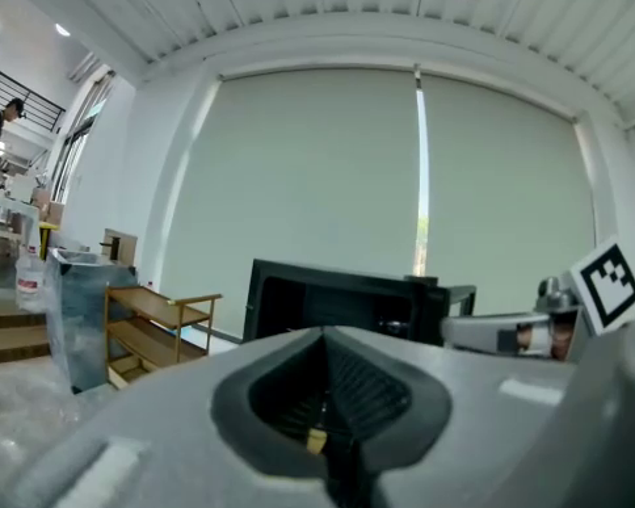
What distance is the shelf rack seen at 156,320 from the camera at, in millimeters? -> 720 mm
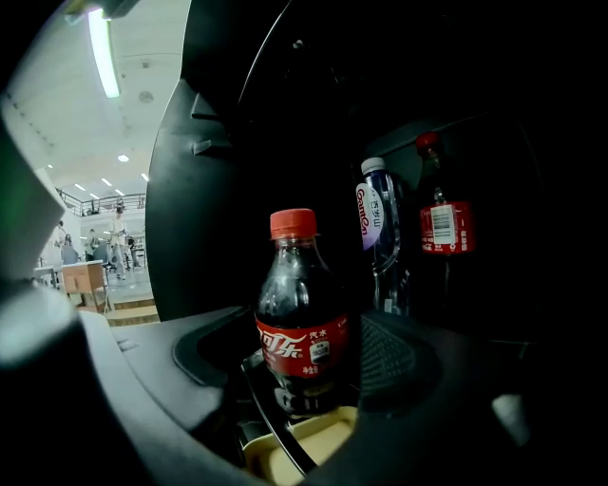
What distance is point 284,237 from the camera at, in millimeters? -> 88 mm
